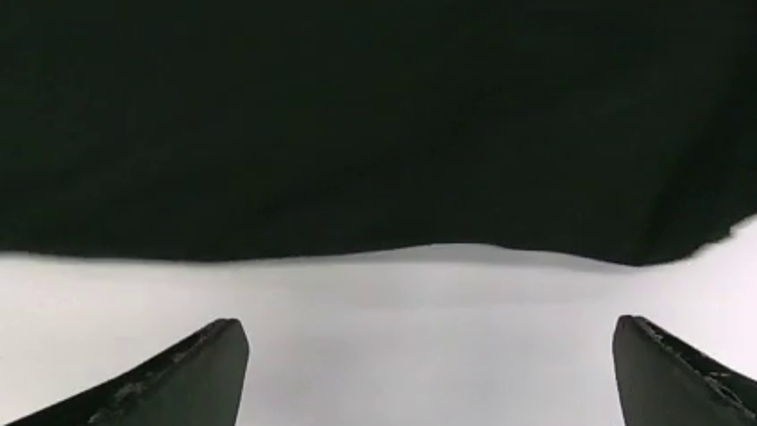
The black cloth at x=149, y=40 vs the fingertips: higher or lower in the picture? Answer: In the picture, the black cloth at x=149, y=40 appears higher than the fingertips.
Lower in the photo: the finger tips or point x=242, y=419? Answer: Point x=242, y=419 is lower in the photo.
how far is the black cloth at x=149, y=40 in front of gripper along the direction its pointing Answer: Approx. 10.5 cm.
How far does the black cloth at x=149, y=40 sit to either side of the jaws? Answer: Best guess: 8.5 cm left.
